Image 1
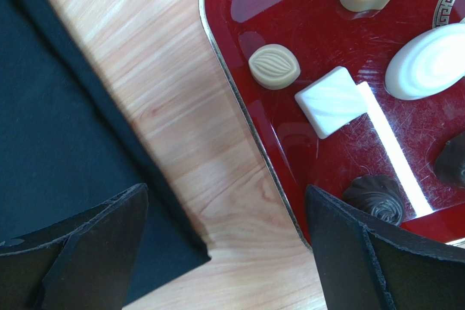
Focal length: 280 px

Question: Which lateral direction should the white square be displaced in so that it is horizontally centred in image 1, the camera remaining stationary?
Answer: left

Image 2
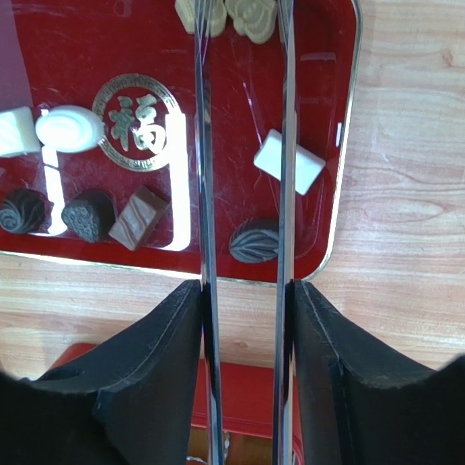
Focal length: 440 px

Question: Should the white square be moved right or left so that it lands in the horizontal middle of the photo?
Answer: right

